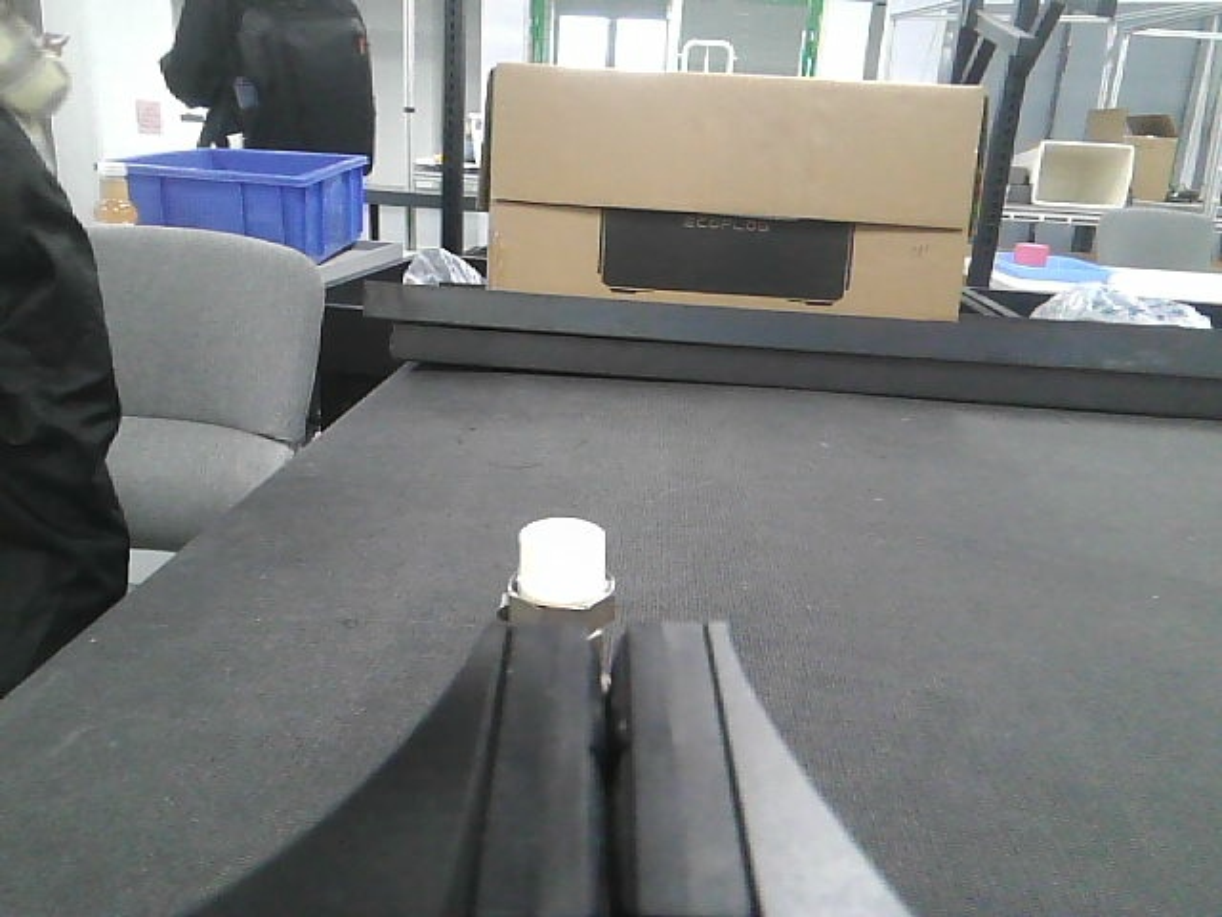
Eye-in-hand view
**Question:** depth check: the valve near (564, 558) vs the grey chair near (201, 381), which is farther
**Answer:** the grey chair

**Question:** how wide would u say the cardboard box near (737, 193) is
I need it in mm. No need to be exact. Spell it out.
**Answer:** two hundred eleven millimetres

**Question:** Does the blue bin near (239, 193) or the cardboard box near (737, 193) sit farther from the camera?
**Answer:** the blue bin

